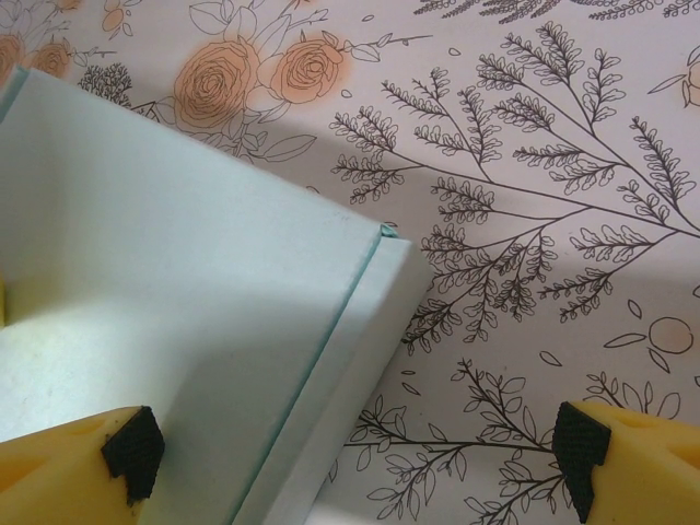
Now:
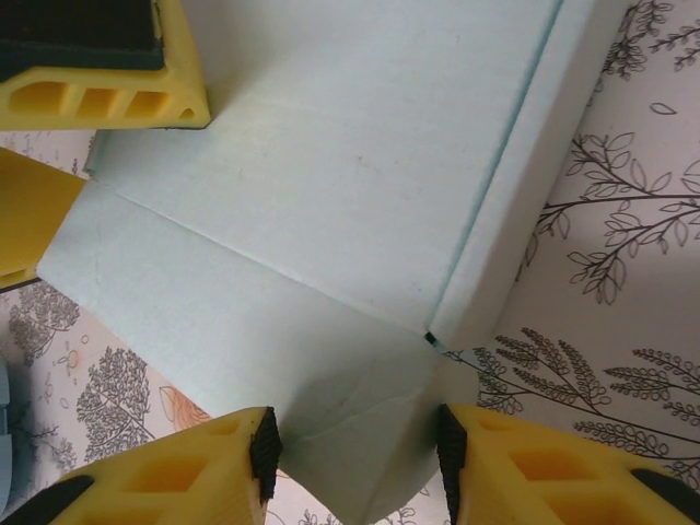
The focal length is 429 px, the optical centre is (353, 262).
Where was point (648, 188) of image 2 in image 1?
[538, 440]
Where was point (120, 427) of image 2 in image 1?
out of view
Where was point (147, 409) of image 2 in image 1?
out of view
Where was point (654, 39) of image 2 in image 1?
[542, 285]
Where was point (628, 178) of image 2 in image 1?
[520, 426]
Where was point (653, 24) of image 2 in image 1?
[541, 269]
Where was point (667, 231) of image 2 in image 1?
[555, 489]
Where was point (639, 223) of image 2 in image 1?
[530, 476]
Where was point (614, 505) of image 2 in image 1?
on the gripper
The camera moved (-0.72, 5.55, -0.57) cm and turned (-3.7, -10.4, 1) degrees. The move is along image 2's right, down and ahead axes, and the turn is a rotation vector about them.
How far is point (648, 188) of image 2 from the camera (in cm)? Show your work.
In image 1: (538, 440)
Lens distortion: small
Corrected for the turn = (538, 440) rotated by (3.7, 10.4, -1) degrees = (636, 420)
Parallax in y = 420 - 188 = 232 px
Pixels from centre = 420 - 262 = 158 px
Depth = (focal length * move down - pixels from centre * move ahead) / parallax = (429 * 5.55 - 158 * (-0.57)) / 232 = (2380.95 - (-90.06)) / 232 = 2471.01 / 232 = 10.7 cm
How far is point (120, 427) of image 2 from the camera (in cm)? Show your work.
In image 1: out of view, so can't triangulate
Depth by eye ≈ 19.2 cm
